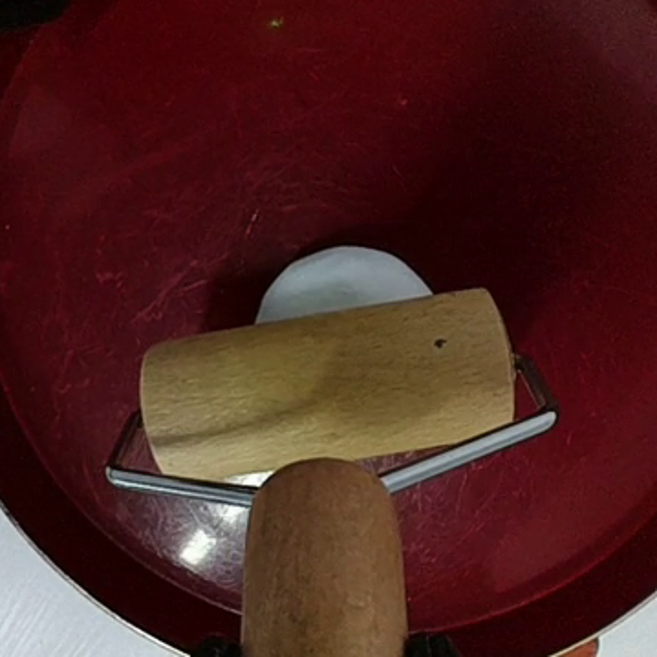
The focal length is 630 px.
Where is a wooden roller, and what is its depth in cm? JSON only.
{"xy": [403, 376], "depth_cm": 15.2}
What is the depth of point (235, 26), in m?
0.17
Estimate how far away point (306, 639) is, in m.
0.08
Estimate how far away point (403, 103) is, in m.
0.18
